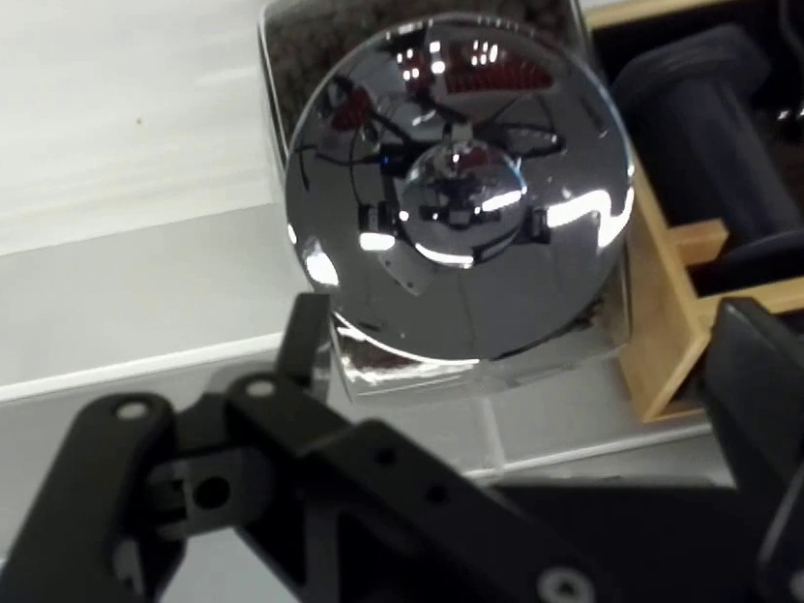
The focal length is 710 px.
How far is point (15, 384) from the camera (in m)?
0.452
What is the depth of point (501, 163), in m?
0.259
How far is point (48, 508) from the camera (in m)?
0.088
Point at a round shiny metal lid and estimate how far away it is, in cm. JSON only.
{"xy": [460, 168], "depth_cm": 26.0}
